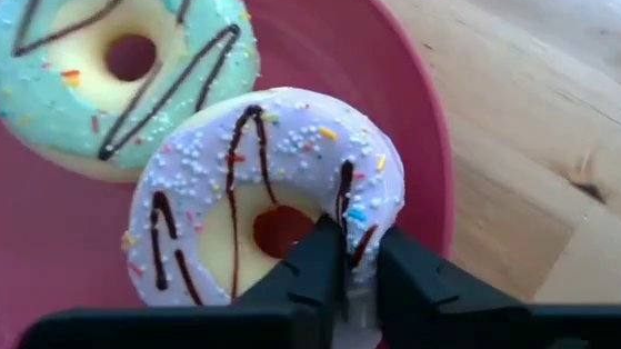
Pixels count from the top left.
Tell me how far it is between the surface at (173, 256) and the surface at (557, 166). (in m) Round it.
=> 0.12
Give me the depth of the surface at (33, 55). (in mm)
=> 111
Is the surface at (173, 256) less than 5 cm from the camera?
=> No
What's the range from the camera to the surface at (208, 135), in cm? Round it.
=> 9
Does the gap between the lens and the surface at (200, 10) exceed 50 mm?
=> Yes
